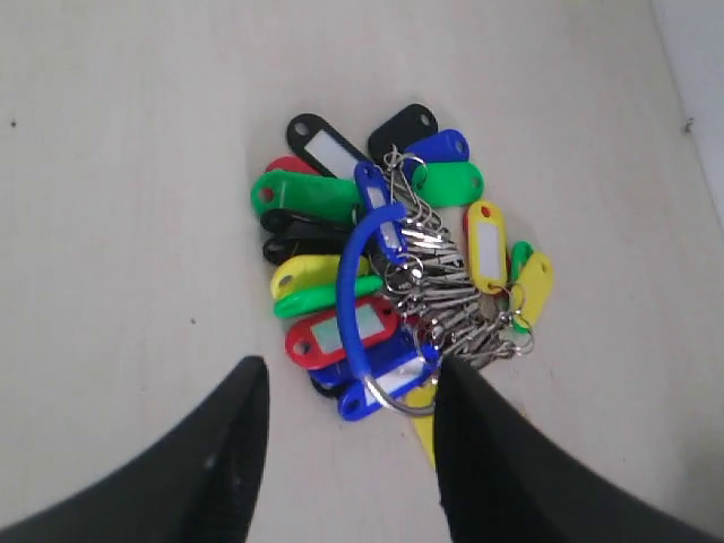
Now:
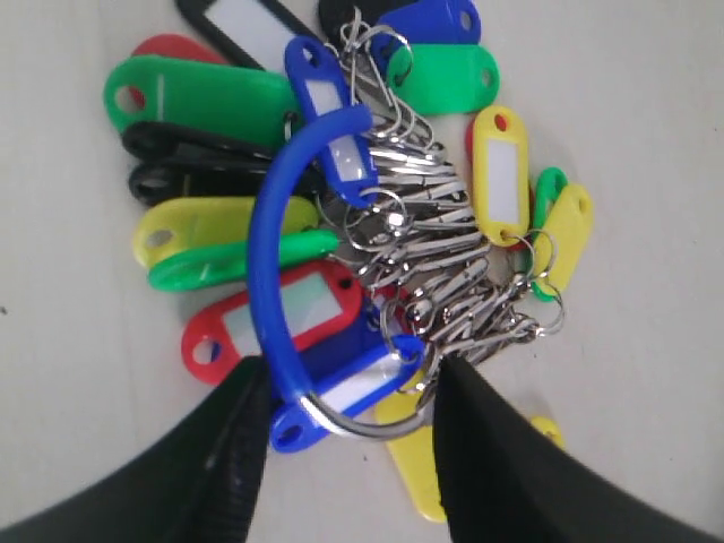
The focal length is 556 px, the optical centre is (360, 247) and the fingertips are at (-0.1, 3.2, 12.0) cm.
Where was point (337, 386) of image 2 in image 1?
[382, 377]
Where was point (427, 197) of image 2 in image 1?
[437, 262]
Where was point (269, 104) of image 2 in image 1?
[344, 199]
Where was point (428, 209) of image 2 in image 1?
[438, 270]
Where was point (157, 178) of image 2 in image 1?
[280, 244]
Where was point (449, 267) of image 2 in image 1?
[454, 306]
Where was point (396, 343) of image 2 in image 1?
[422, 350]
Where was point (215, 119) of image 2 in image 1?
[313, 208]
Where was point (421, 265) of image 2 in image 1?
[434, 304]
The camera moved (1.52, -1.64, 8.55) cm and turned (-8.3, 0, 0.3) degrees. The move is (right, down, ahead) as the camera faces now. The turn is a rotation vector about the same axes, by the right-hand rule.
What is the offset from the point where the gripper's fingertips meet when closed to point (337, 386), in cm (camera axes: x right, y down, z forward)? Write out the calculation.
In image 1: (382, 377)
Lens distortion: small
Corrected for the turn = (382, 377) rotated by (8.3, 0, -0.3) degrees = (382, 294)
Shift in y = 294 - 386 = -92 px
Pixels from centre = 294 - 247 = 47 px
Depth = (focal length * move down - pixels from centre * move ahead) / shift = (556 * (-1.64) - 47 * 8.55) / (-92) = (-911.84 - 401.85) / (-92) = -1313.69 / (-92) = 14.3 cm
Right of the camera = (x - centre x) * depth / focal length = (337 - 360) * 14.3 / 556 = -0.6 cm
Down from the camera = (y - centre y) * depth / focal length = (386 - 247) * 14.3 / 556 = 3.6 cm
Offset = (right, down, depth) - fingertips = (-0.6, 3.6, 14.3) - (-0.1, 3.2, 12.0) = (-0.5, 0.4, 2.3) cm
Between the fingers? no
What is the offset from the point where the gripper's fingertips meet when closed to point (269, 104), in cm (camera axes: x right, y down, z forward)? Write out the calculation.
In image 1: (344, 199)
Lens distortion: small
Corrected for the turn = (344, 199) rotated by (8.3, 0, -0.3) degrees = (343, 116)
Shift in x = 343 - 269 = 74 px
Pixels from centre = 343 - 360 = -17 px
Depth = (focal length * move right - pixels from centre * move ahead) / shift = (556 * 1.52 - (-17) * 8.55) / 74 = (845.12 - (-145.35)) / 74 = 990.47 / 74 = 13.4 cm
Right of the camera = (x - centre x) * depth / focal length = (269 - 360) * 13.4 / 556 = -2.2 cm
Down from the camera = (y - centre y) * depth / focal length = (104 - 247) * 13.4 / 556 = -3.4 cm
Offset = (right, down, depth) - fingertips = (-2.2, -3.4, 13.4) - (-0.1, 3.2, 12.0) = (-2.1, -6.6, 1.4) cm
Between the fingers? no
